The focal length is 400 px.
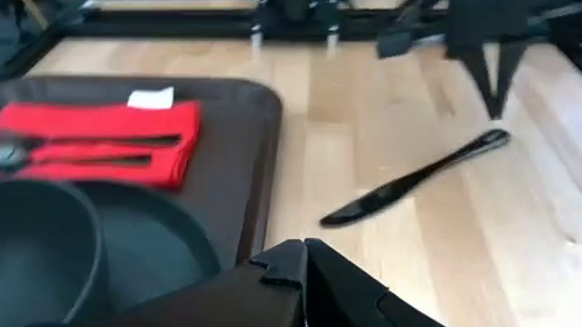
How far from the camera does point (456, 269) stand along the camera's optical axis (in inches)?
11.75

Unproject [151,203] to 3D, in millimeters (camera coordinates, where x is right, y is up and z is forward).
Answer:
(-106, -31, 296)

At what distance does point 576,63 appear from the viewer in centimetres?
54.5

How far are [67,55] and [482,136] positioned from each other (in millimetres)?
549

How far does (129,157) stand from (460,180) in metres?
0.305

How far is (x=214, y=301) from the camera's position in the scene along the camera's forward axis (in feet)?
0.199

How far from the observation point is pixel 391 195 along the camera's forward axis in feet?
1.163

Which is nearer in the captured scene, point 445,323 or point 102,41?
point 445,323

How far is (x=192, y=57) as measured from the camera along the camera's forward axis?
557 mm

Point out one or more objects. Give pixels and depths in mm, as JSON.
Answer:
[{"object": "red napkin", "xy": [102, 120], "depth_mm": 410}, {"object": "white tag", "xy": [149, 98], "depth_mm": 428}]

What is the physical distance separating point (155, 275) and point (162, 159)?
0.422 feet

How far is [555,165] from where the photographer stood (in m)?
0.393

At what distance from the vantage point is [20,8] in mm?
2832

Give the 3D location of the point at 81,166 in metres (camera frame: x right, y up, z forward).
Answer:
(-0.197, -0.003, 0.360)

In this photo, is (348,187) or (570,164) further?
(570,164)

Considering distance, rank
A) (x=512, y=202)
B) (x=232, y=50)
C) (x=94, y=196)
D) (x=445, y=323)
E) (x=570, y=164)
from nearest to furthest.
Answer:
(x=445, y=323), (x=94, y=196), (x=512, y=202), (x=570, y=164), (x=232, y=50)

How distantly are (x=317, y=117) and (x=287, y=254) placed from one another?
36.4 cm

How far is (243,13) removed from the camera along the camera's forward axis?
2.072ft
